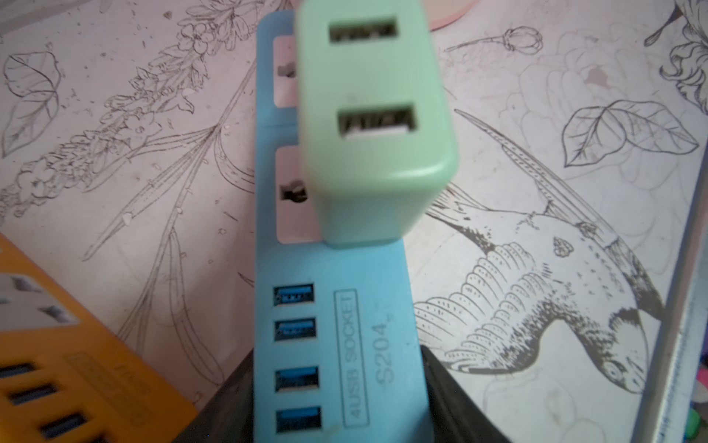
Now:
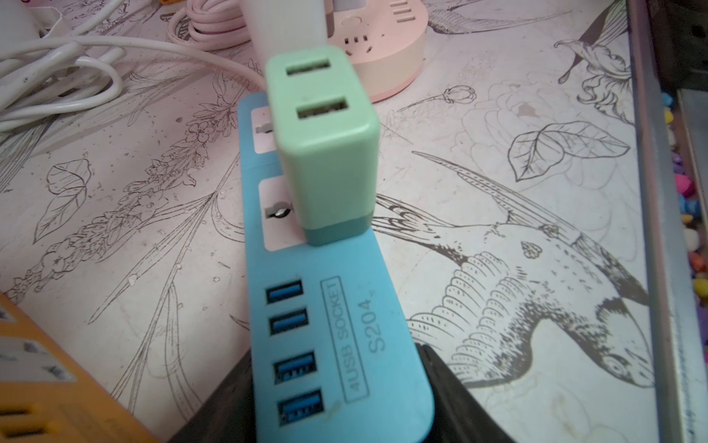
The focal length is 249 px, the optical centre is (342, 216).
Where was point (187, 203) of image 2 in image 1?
[184, 135]
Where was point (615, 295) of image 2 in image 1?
[633, 305]
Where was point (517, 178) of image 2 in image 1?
[566, 163]
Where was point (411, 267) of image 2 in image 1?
[434, 248]
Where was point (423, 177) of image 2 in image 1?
[462, 145]
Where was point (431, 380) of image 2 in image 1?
on the gripper
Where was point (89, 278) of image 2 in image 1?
[76, 210]
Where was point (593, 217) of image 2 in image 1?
[635, 221]
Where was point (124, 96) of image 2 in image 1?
out of view
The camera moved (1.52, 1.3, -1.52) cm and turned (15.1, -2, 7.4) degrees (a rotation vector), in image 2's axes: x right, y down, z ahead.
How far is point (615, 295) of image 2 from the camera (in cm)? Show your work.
Same point in image 1: (633, 305)
Lens distortion: small
With the camera's turn undone = (633, 305) rotated by (-15.1, 2, -7.4) degrees = (709, 346)
Disparity in x = 709 - 615 = 94 px
Pixels from centre = 709 - 342 = 367 px
Depth = (focal length * move right - pixels from centre * move ahead) / disparity = (249 * 1.52 - 367 * (-1.52)) / 94 = (378.48 - (-557.84)) / 94 = 936.32 / 94 = 10.0 cm
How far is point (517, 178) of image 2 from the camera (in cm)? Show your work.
Same point in image 1: (566, 163)
Lens distortion: small
With the camera's turn undone = (566, 163) rotated by (-15.1, 2, -7.4) degrees = (569, 200)
Disparity in x = 569 - 517 = 52 px
Pixels from centre = 569 - 342 = 227 px
Depth = (focal length * move right - pixels from centre * move ahead) / disparity = (249 * 1.52 - 227 * (-1.52)) / 52 = (378.48 - (-345.04)) / 52 = 723.52 / 52 = 13.9 cm
